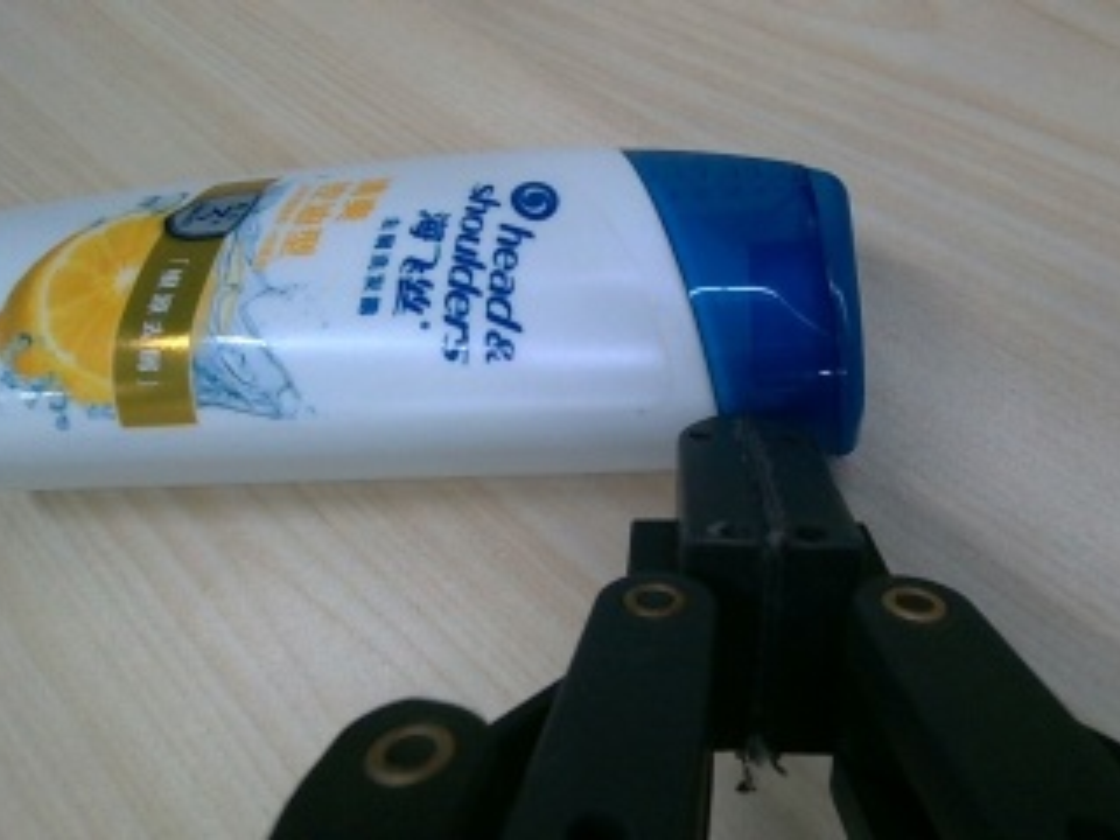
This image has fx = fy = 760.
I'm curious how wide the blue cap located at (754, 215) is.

Approximately 2.3cm

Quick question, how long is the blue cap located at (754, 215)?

Approximately 4.9cm

